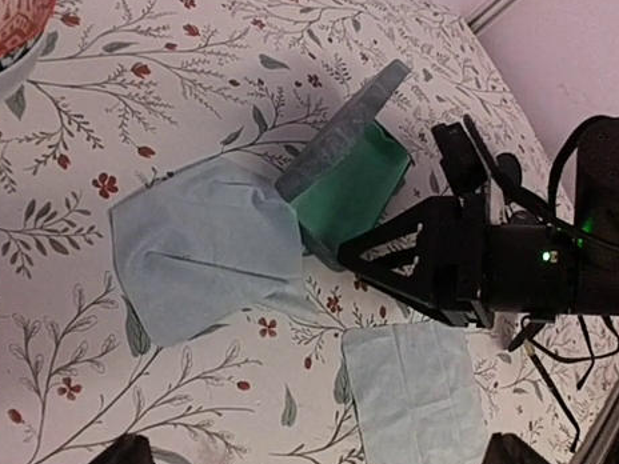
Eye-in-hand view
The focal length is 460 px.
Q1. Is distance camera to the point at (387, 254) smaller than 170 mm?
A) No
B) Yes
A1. A

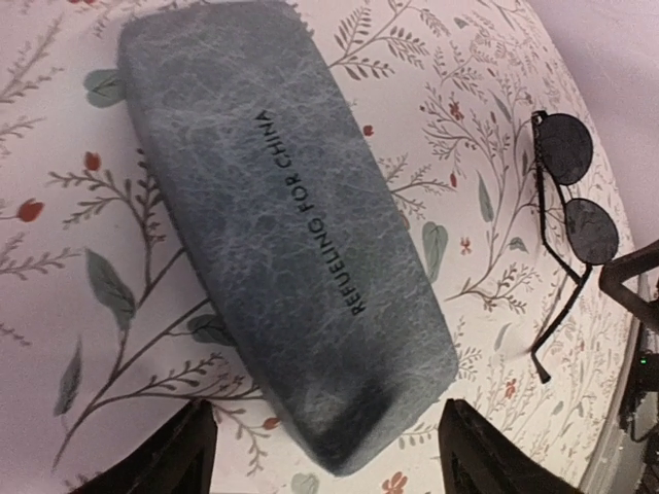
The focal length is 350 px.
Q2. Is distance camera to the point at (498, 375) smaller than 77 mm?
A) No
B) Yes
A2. A

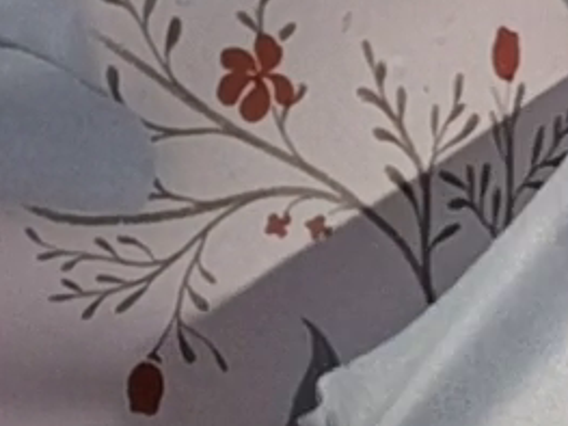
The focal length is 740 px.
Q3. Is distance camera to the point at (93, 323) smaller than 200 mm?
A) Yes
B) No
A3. A

